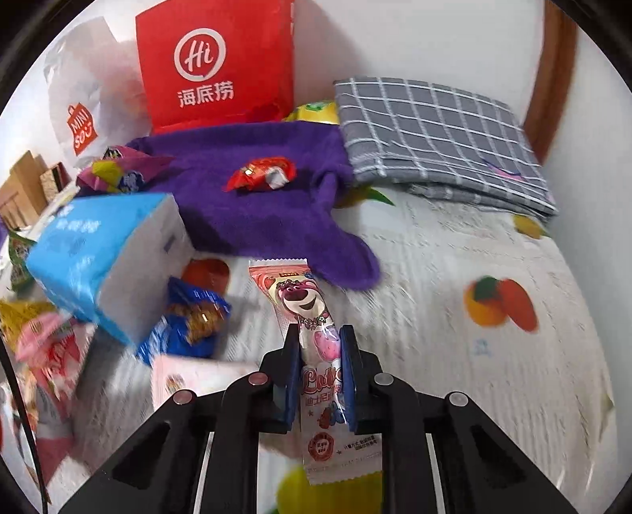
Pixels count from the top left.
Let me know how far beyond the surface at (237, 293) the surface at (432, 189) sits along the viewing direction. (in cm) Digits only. 7.5
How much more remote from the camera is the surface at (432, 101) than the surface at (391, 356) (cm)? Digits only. 16.9
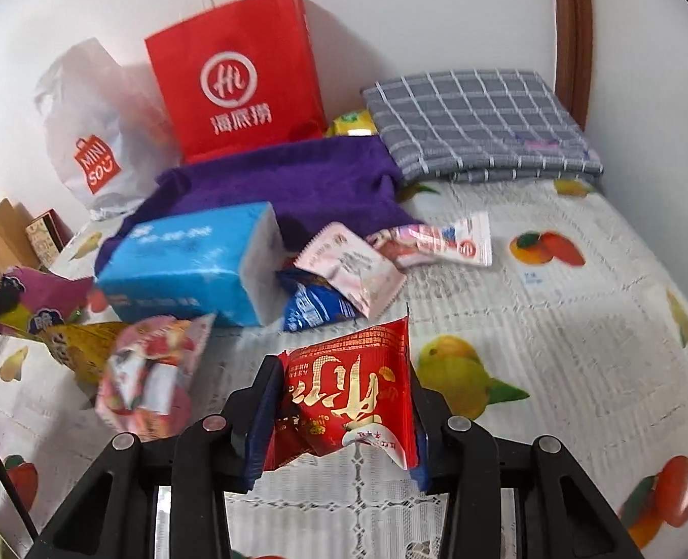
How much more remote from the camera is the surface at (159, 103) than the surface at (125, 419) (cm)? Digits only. 30.1
